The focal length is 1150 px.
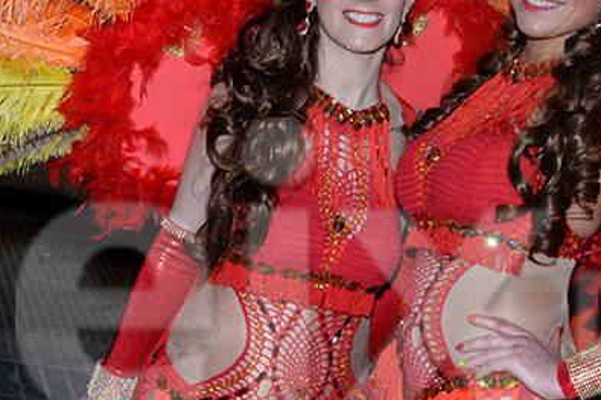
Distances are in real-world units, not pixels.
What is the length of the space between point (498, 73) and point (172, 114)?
2.51ft

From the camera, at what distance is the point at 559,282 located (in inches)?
93.3

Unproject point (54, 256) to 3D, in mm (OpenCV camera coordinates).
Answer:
(-1505, 345, 7326)

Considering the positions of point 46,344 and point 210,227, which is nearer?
point 210,227

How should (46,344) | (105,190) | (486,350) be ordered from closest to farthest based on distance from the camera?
(486,350) < (105,190) < (46,344)

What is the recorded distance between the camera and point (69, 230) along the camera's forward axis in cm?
798

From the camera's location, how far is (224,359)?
8.07 ft

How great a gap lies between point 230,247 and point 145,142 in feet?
1.31

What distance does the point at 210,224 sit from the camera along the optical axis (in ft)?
8.01

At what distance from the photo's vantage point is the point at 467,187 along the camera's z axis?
2.36 meters

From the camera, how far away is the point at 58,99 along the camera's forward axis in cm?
264

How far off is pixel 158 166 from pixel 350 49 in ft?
1.81

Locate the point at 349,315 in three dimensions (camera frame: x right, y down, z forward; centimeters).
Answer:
(11, 25, 250)

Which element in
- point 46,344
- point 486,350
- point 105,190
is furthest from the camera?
point 46,344

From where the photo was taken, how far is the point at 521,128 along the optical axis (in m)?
2.39

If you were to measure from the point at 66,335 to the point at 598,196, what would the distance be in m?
3.96

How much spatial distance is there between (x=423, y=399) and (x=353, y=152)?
1.83ft

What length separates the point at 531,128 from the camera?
92.2 inches

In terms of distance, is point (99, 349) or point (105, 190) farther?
point (99, 349)

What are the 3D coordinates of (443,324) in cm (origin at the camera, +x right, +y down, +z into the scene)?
(29, 26, 237)

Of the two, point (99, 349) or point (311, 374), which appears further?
point (99, 349)

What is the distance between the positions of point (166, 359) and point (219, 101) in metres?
0.57

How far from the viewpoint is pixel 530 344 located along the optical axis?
2280 millimetres
